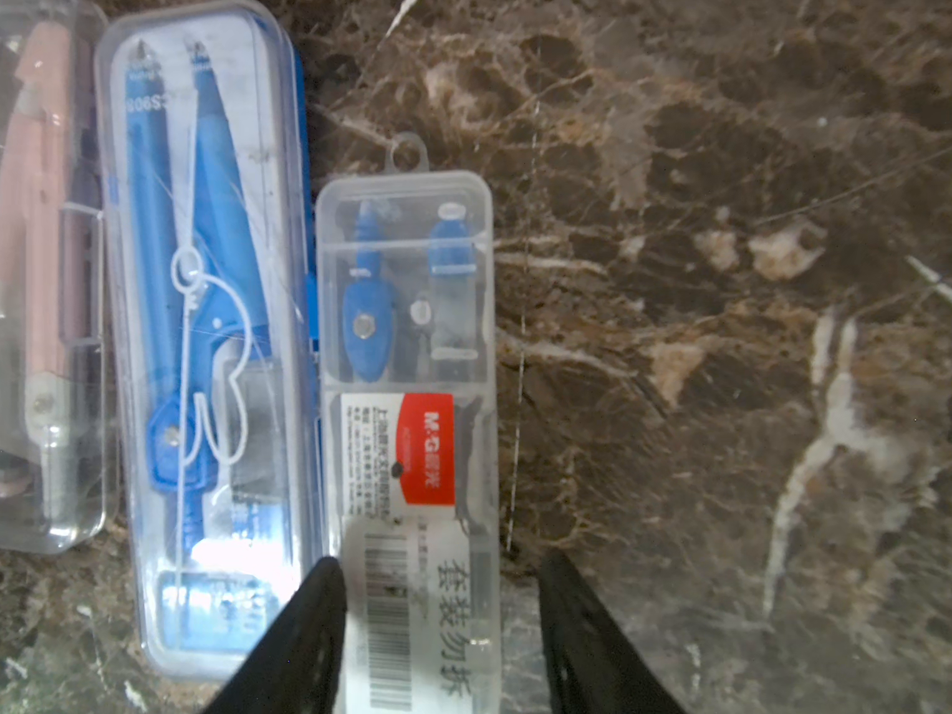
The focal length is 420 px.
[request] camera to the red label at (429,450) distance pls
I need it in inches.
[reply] about 3.7 in
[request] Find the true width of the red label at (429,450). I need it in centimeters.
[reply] about 1.3 cm
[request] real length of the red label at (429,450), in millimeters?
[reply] about 23 mm
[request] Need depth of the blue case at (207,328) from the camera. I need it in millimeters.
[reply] about 103 mm
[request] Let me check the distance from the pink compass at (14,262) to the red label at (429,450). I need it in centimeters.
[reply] about 12.4 cm
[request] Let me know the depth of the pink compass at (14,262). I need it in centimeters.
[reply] about 11.5 cm
